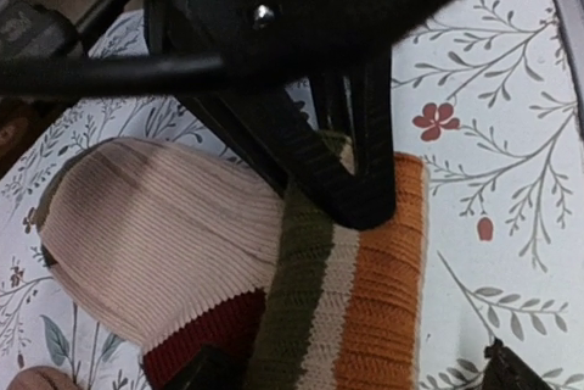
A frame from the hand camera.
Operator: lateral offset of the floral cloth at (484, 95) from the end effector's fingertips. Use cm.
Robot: Right: 5.2 cm.
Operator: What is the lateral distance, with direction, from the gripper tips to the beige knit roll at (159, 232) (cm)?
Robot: Left: 7.6 cm.
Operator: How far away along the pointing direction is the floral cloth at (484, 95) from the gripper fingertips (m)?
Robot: Approximately 0.094 m.
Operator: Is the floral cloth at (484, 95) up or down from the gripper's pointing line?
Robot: Up.
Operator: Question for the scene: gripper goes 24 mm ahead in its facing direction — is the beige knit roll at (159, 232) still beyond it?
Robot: Yes.
